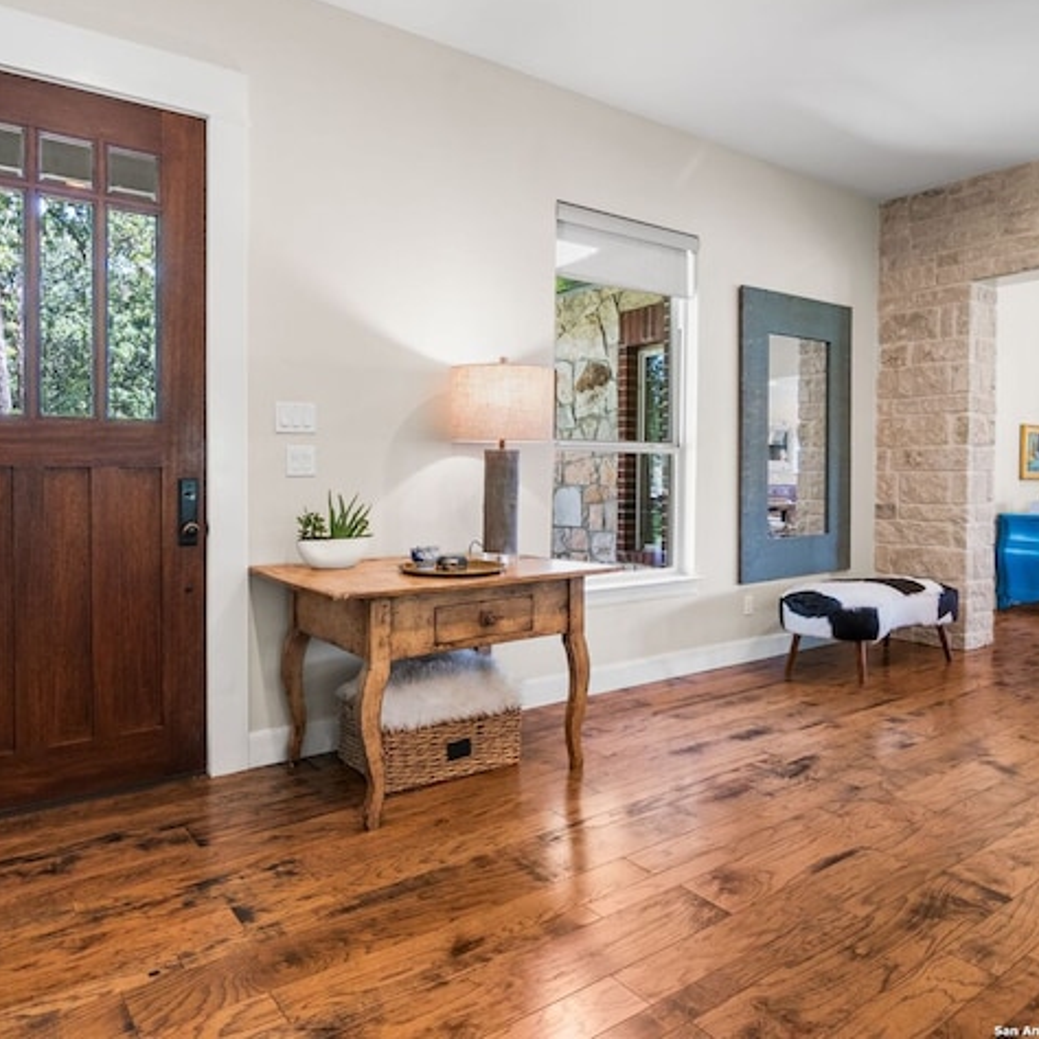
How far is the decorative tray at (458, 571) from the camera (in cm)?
276.8
